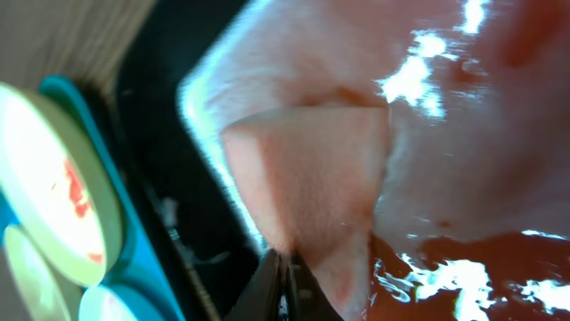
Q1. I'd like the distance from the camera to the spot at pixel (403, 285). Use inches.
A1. 4.5 inches.

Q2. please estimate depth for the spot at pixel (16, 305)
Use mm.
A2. 514 millimeters.

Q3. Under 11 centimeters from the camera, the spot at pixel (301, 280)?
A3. Yes.

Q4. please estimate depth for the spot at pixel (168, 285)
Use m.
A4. 0.198 meters.

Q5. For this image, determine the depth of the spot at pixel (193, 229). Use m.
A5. 0.135 meters.

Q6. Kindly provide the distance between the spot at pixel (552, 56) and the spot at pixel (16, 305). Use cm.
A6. 75.8 centimeters.

